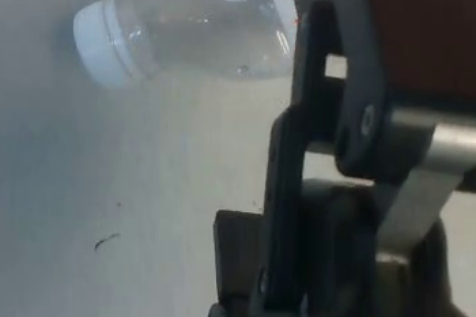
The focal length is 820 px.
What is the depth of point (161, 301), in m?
0.440
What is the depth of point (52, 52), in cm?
34.2
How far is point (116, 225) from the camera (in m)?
0.405
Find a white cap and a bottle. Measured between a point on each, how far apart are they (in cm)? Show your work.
White cap: at (101, 41), depth ≈ 29.2 cm
Bottle: at (212, 10), depth ≈ 27.4 cm
Difference across the image ≈ 3.9 cm
Depth difference = 29.2 − 27.4 = 1.8 cm
Total distance = √(difference across the image² + depth difference²) = √(3.9² + 1.8²) = 4.3 cm
